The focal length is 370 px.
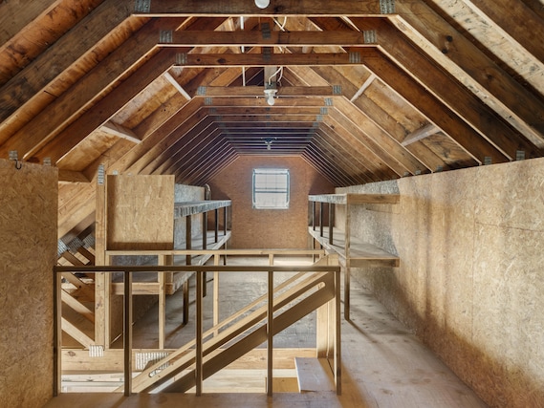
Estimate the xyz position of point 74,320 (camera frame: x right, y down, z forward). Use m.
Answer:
(-3.05, 1.80, 5.73)

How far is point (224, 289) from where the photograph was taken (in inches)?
273

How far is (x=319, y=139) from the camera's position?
7.40m

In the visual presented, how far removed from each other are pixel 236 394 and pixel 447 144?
291 centimetres

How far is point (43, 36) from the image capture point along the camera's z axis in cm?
251

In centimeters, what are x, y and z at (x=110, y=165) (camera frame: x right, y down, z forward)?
(-194, -46, 447)

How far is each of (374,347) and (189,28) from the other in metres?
3.92

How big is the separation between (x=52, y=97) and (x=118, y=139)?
4.15ft

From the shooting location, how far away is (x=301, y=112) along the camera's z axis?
18.4 ft

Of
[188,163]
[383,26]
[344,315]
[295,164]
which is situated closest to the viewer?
[383,26]

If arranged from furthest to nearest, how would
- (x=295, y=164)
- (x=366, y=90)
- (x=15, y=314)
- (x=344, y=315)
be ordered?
1. (x=295, y=164)
2. (x=344, y=315)
3. (x=366, y=90)
4. (x=15, y=314)

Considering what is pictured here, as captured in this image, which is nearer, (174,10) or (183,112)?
(174,10)

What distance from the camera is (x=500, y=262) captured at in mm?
2893

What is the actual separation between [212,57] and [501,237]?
294 centimetres

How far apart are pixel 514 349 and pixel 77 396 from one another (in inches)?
121

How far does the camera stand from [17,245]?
2.21 meters

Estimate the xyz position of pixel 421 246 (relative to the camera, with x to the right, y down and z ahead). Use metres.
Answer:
(1.84, 0.52, 4.56)

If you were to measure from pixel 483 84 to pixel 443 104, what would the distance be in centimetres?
84

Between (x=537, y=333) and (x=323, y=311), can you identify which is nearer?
(x=537, y=333)

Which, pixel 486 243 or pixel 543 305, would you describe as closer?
pixel 543 305

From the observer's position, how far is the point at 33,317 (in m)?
2.35

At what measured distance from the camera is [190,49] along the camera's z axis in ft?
11.3

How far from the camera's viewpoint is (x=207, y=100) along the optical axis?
491 centimetres
